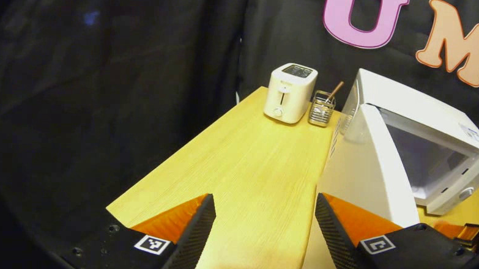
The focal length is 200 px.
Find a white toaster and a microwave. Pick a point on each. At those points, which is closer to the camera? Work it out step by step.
White toaster: pixel (290, 93), depth: about 57.6 cm
Microwave: pixel (426, 133), depth: about 25.5 cm
Depths: 25.5 < 57.6
Answer: microwave
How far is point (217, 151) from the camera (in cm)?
46.0
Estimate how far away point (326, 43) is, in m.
0.712
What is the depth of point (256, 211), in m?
0.330
